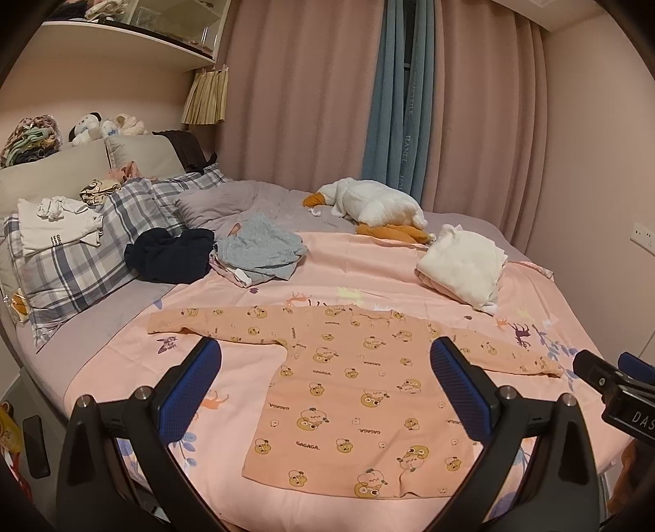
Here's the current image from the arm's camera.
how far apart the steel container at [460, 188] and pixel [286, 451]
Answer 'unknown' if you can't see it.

unknown

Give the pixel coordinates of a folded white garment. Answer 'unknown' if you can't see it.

[465, 266]

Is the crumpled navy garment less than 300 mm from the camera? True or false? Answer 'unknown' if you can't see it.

false

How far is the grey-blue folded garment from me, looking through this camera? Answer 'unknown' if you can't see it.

787 mm

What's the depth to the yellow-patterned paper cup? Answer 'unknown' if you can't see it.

unknown

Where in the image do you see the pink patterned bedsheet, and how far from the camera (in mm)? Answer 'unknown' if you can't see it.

[360, 270], 820 mm

